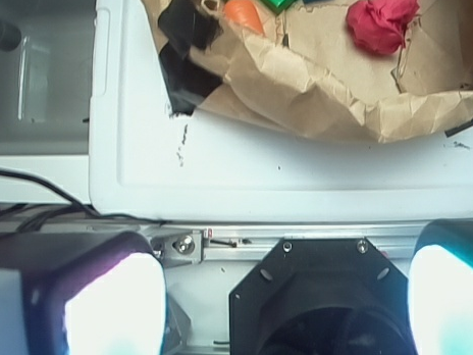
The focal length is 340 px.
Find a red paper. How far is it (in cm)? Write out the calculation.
Pixel: (382, 19)
Edge pixels: (346, 21), (410, 21)
Apparent span = 410 − 346 = 64 px
Physical span ≈ 5.3 cm
Distance from the camera = focal length × physical span ÷ apparent span = 340 × 5.3 ÷ 64 = 28.2 cm
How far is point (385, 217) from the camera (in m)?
0.285
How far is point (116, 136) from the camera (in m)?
0.295
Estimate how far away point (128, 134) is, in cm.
29.6
